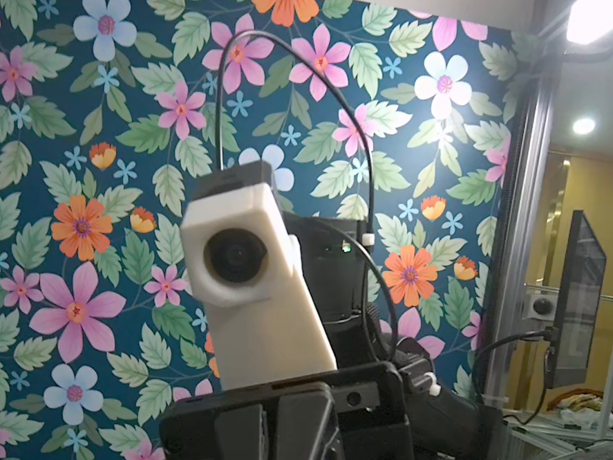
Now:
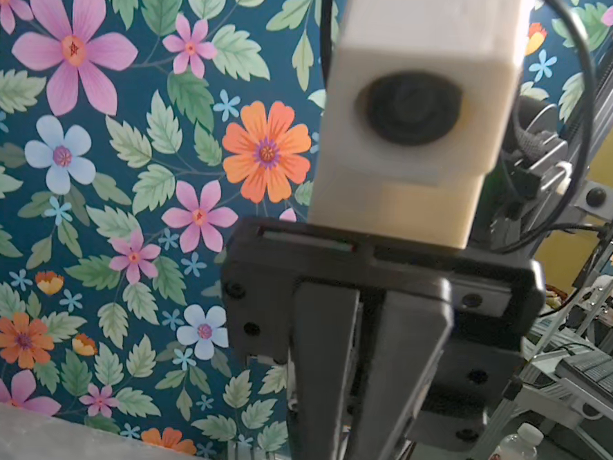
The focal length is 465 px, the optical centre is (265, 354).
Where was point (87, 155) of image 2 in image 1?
[95, 387]
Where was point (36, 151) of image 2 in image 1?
[53, 394]
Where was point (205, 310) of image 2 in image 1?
out of view
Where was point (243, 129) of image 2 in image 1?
hidden
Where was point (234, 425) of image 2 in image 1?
out of view
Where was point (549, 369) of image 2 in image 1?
out of view
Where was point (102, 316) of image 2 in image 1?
out of view
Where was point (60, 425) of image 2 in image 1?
out of view
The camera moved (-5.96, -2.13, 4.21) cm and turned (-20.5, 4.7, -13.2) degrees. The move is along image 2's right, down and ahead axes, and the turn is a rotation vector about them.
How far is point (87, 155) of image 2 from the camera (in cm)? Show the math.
Match in image 1: (95, 387)
Lens distortion: small, but non-square pixels can throw off triangulation
Depth ~ 61.5 cm
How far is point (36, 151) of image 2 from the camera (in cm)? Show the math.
Match in image 1: (53, 394)
Lens distortion: small, but non-square pixels can throw off triangulation
Depth ~ 60.8 cm
